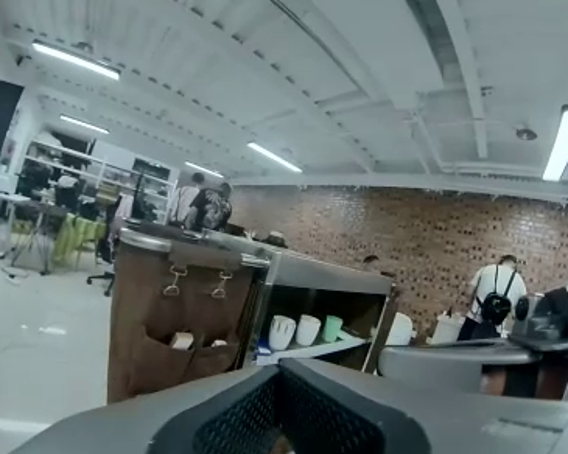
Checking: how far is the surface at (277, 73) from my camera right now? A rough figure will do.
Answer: 89 in or so.
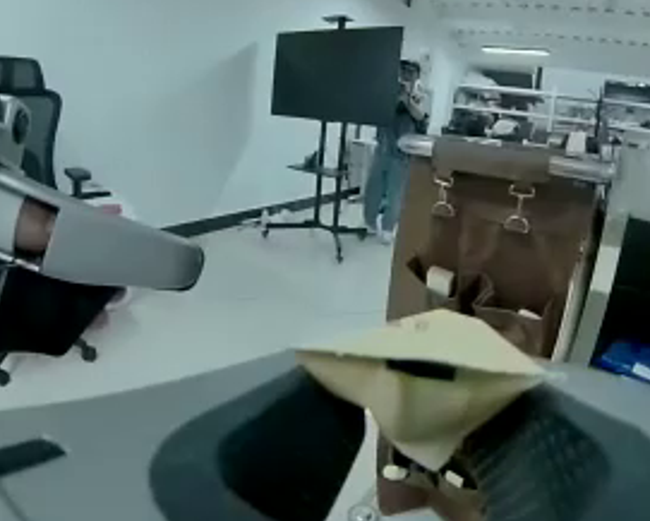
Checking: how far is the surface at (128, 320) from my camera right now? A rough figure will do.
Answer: 72 in or so.
